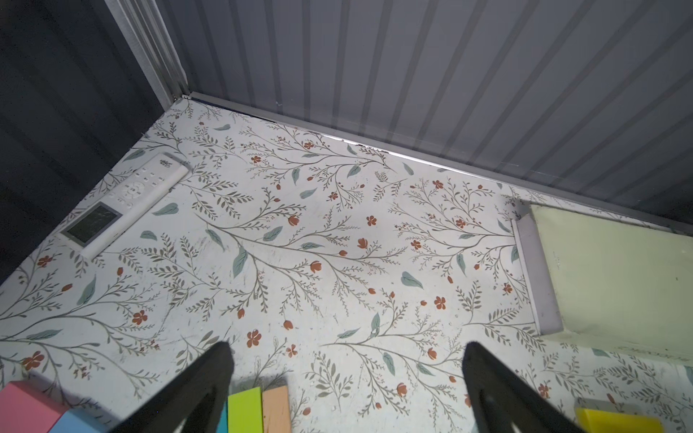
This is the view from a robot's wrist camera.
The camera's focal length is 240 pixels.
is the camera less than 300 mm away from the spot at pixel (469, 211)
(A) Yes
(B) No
B
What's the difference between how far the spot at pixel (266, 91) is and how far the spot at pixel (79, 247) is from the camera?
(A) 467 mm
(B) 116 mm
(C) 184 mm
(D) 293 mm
C
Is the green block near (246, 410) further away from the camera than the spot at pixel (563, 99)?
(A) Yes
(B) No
B
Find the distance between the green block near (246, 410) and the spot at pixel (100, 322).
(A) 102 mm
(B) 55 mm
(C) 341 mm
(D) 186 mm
D
